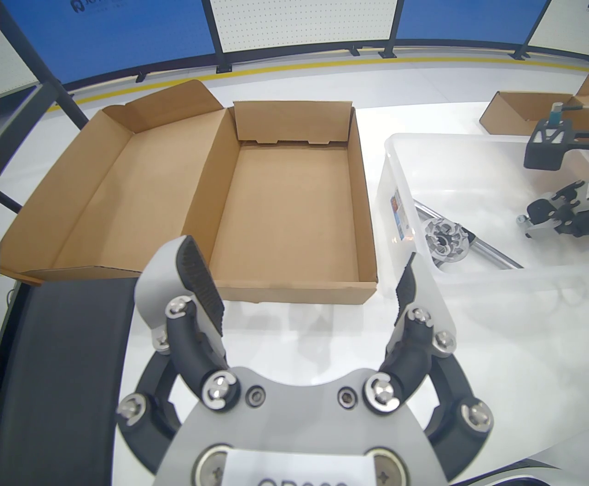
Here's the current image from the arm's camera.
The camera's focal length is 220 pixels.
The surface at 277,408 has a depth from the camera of 6 cm.
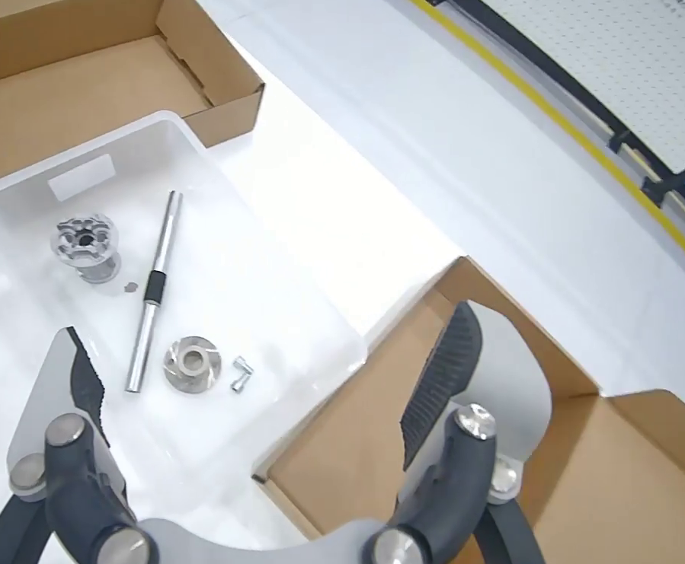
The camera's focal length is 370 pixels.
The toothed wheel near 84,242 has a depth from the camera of 30 cm.
